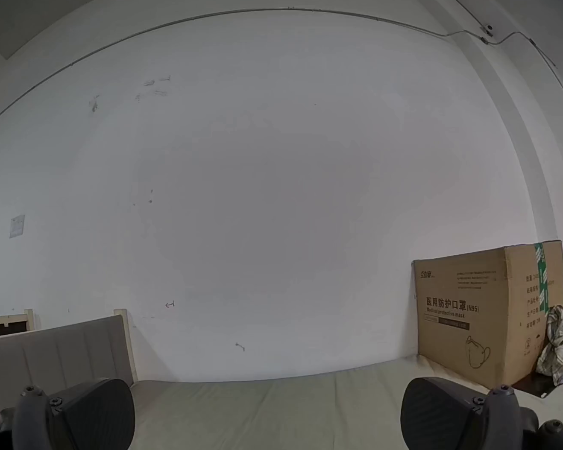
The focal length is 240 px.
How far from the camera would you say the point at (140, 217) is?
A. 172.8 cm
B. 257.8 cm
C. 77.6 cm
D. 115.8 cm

D. 115.8 cm

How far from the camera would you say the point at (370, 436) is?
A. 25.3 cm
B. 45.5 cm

B. 45.5 cm

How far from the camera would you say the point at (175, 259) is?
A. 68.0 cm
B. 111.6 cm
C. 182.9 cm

B. 111.6 cm

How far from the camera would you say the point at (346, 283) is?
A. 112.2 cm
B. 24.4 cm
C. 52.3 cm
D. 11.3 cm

A. 112.2 cm

